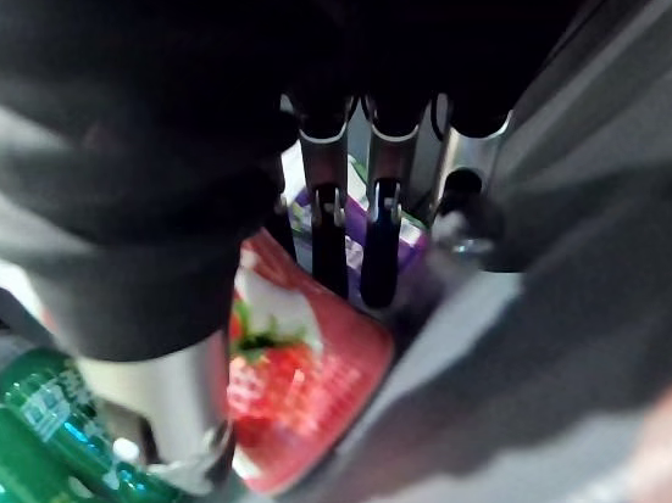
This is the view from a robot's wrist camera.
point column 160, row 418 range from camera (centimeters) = 7.2
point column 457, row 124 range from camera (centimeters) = 9.8
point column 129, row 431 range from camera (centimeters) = 7.4
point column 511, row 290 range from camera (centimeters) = 9.5
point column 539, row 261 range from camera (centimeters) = 9.3
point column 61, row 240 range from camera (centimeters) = 4.9
